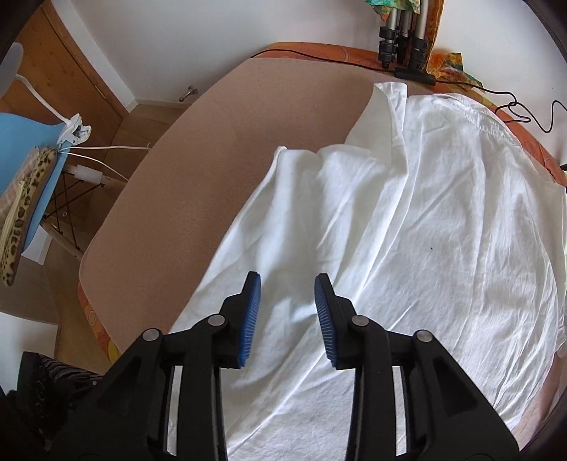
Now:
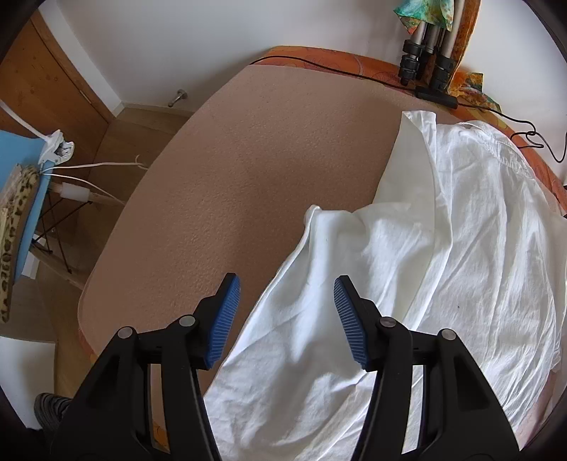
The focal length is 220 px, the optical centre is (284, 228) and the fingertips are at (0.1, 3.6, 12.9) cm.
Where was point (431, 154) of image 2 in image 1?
[394, 111]
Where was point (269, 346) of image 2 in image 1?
[238, 273]
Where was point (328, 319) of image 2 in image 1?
[293, 247]
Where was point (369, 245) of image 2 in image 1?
[323, 169]
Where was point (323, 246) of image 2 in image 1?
[288, 177]
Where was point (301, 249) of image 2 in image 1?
[268, 180]
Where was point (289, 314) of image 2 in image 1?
[255, 236]
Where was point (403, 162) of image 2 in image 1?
[370, 121]
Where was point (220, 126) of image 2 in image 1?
[218, 105]
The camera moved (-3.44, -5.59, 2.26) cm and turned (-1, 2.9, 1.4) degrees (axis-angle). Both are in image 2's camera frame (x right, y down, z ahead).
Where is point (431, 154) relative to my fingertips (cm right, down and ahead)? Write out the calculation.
In image 1: (394, 111)
Lens distortion: too large to triangulate
Depth by eye ~ 17.1 cm
Right of the camera ~ 14.4 cm
Down from the camera ~ -7.3 cm
From the fingertips = (right, down, depth) - fingertips = (14.4, -7.3, 17.1) - (0.1, 3.6, 12.9) = (14.3, -10.9, 4.2) cm
Between the fingers? no
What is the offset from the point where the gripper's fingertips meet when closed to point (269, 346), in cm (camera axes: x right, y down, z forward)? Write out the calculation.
In image 1: (238, 273)
Lens distortion: too large to triangulate
Depth by eye ~ 14.9 cm
Right of the camera ~ -1.1 cm
Down from the camera ~ 9.0 cm
From the fingertips = (right, down, depth) - fingertips = (-1.1, 9.0, 14.9) - (0.1, 3.6, 12.9) = (-1.2, 5.4, 2.0) cm
Between the fingers? no
